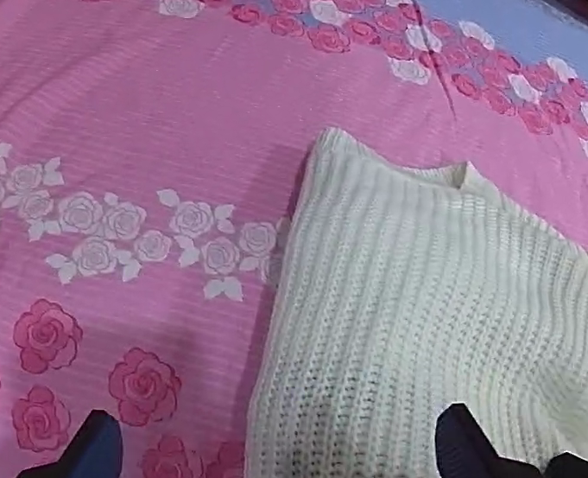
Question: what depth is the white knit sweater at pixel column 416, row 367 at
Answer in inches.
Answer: 8.6 in

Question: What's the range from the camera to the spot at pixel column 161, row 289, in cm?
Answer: 27.5 cm

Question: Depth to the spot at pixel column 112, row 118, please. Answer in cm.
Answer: 32.5 cm

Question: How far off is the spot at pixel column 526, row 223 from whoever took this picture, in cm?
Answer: 31.3 cm

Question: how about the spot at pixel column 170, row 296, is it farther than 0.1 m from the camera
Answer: Yes

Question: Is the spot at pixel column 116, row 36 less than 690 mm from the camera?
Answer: Yes

